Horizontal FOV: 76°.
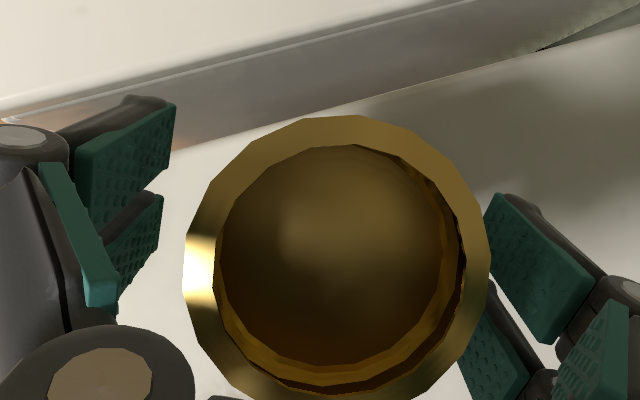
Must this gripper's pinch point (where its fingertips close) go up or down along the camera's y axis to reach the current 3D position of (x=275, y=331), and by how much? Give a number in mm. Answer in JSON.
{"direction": "down", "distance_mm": 26}

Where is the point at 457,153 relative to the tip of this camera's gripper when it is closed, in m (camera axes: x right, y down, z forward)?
(0.075, -0.035, 0.096)

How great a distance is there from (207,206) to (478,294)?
6.5cm

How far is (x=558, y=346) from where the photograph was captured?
9.6cm

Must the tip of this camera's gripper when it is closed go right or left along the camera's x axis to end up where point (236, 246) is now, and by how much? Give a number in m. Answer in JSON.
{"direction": "left", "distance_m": 0.022}

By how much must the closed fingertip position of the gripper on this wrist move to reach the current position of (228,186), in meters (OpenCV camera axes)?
(-0.020, -0.012, -0.041)

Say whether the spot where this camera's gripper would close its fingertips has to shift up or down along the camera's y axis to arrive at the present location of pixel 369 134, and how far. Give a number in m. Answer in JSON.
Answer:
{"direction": "up", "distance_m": 0.023}

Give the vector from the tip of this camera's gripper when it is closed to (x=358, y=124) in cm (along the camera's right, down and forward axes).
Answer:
(0.8, -2.6, -3.9)

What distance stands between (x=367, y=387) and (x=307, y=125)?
6.9 centimetres

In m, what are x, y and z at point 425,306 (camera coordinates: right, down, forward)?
(0.029, 0.029, 0.112)

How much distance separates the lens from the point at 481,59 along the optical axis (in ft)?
1.691

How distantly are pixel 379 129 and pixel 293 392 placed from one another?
0.062 metres

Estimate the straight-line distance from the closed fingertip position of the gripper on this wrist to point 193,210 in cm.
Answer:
10.5

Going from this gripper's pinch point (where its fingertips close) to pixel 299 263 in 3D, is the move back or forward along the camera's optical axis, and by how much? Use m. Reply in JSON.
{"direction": "back", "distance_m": 0.021}

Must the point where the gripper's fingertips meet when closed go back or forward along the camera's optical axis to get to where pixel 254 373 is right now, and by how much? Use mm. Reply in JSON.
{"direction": "back", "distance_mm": 38}

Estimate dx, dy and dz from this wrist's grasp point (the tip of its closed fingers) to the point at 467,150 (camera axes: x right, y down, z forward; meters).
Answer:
(0.081, -0.036, 0.096)

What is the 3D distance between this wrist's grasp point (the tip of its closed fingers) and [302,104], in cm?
35.8

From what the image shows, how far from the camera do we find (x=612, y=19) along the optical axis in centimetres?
49.9

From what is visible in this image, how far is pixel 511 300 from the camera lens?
0.110 metres

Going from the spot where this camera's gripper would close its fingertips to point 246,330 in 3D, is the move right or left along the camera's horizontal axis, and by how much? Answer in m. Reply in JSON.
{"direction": "left", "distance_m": 0.020}
